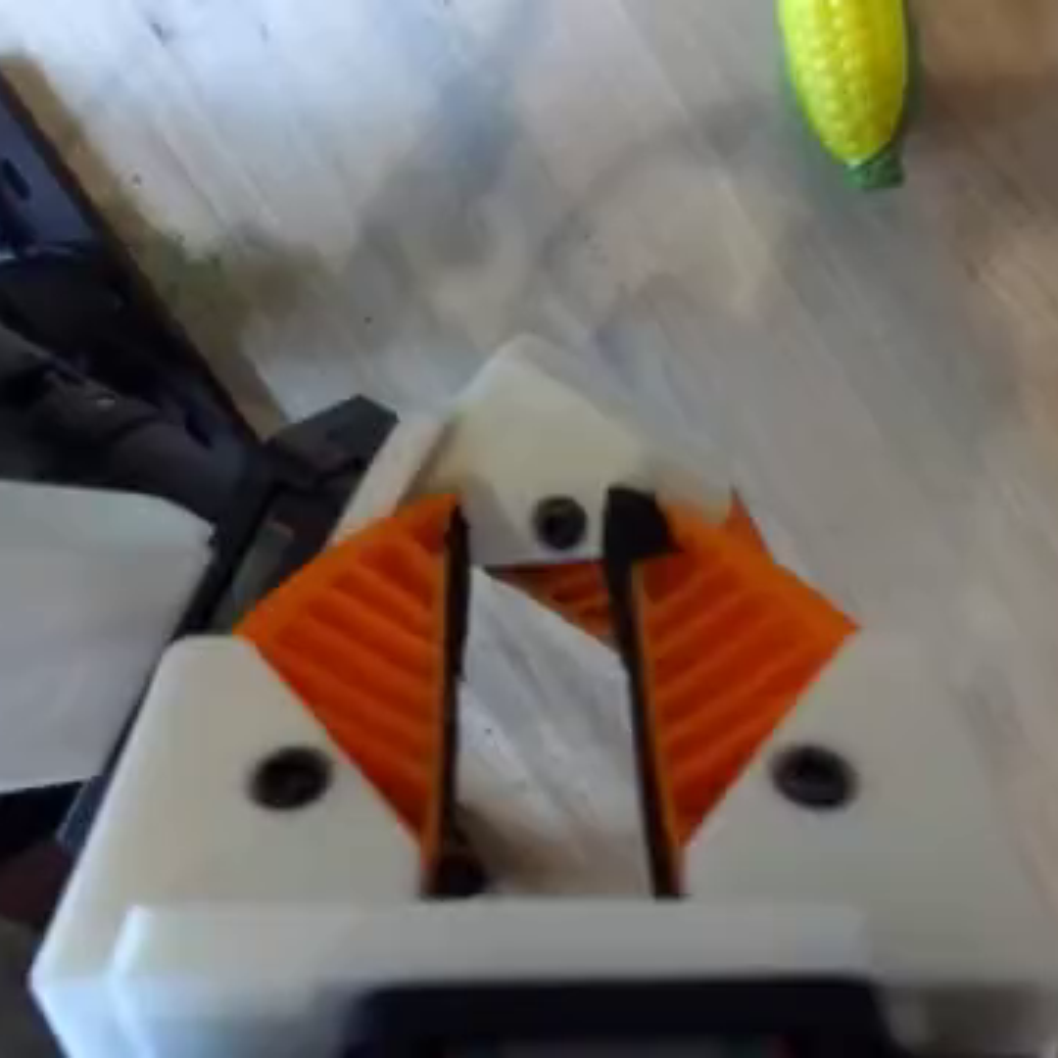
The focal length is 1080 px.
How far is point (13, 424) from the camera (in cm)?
23.1
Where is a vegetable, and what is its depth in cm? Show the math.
Pixel: (841, 72)
Endpoints: (794, 94), (909, 94)
Size in pixels = 909 - 794 = 115 px
True size ~ 3.2 cm
Distance = focal length * true size / size in pixels = 1080 * 3.2 / 115 = 30.1 cm
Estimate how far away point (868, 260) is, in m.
0.35
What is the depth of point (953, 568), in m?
0.37
